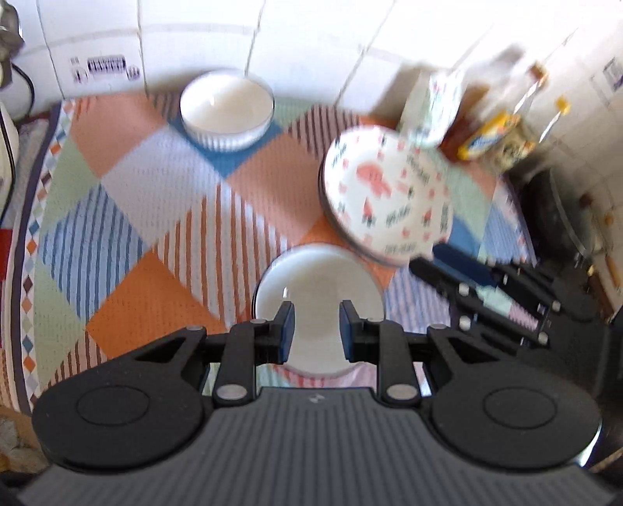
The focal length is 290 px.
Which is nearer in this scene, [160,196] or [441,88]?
[160,196]

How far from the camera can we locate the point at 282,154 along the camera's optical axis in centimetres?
38.7

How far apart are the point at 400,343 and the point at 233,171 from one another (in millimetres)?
325

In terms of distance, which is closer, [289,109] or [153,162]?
[153,162]

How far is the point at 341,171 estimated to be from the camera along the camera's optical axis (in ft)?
1.22

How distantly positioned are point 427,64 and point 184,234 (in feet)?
1.38

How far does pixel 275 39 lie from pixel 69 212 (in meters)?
0.34

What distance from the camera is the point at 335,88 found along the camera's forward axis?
407mm

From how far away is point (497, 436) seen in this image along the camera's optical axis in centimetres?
4.0

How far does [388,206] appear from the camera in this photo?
0.39 m

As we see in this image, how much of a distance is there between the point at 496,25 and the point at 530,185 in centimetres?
47.5

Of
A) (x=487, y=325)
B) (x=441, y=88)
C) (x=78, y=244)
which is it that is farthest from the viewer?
(x=441, y=88)

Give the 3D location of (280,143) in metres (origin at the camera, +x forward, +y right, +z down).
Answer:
(0.392, -0.047, -0.140)

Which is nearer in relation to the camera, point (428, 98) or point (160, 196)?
point (160, 196)

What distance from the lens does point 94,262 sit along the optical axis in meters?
0.26

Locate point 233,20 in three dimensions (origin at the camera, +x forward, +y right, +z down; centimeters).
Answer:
(26.7, -9.9, -27.0)

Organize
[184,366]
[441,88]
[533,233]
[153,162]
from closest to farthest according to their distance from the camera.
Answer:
[184,366]
[153,162]
[441,88]
[533,233]

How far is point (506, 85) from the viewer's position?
1.186ft

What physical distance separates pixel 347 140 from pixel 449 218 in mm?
184

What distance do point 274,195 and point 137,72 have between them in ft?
0.91

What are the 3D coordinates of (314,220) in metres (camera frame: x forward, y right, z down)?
(0.369, 0.001, -0.027)

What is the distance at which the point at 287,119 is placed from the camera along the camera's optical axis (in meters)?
0.41

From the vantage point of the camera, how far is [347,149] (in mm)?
379
